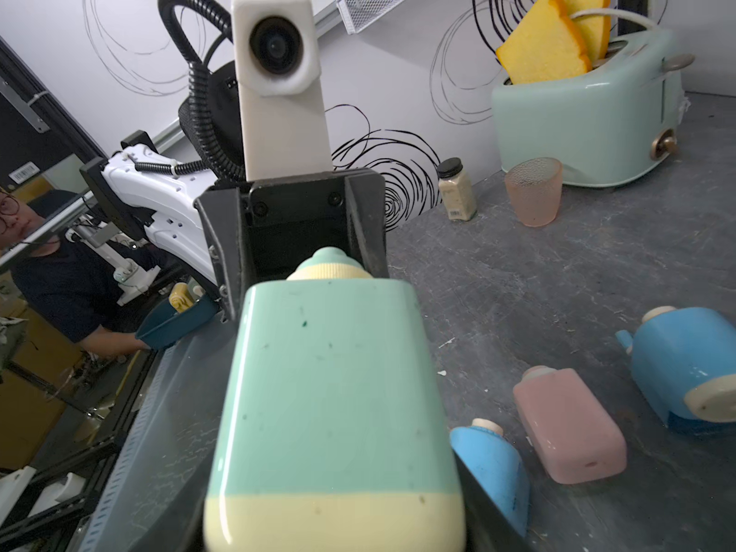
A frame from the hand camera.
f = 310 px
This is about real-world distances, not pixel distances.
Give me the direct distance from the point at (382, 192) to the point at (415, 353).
Just about 91 mm.
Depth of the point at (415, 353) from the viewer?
78 mm or so.
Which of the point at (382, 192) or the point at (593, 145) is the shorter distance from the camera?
Looks like the point at (382, 192).
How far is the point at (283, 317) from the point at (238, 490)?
roughly 35 mm
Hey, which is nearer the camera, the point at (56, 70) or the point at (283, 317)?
The point at (283, 317), by the look of it.
